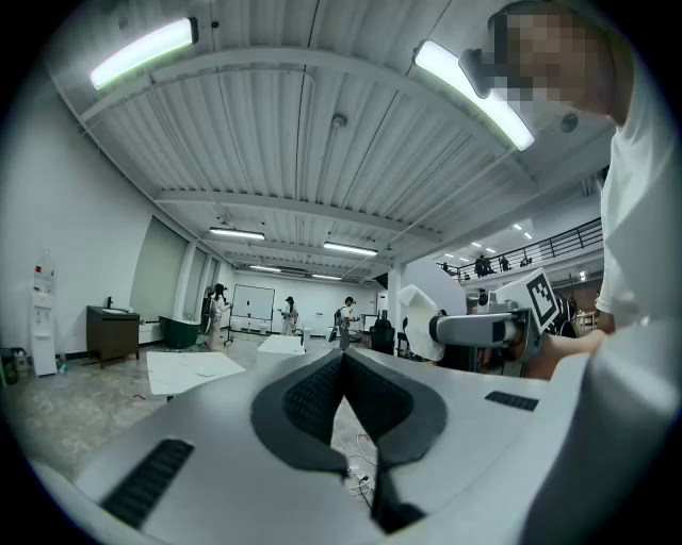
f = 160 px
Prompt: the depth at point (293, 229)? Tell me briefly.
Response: I'd estimate 3.51 metres.

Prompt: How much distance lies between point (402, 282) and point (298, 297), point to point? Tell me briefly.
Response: About 3.28 metres.

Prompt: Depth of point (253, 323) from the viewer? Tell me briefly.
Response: 4.83 metres or so.

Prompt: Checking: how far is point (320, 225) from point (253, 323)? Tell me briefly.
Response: That's roughly 3.98 metres.

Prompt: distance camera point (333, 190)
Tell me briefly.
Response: Looks like 2.22 metres.

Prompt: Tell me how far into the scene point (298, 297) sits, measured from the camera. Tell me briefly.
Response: About 5.15 metres.

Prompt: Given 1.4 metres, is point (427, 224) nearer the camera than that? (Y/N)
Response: N

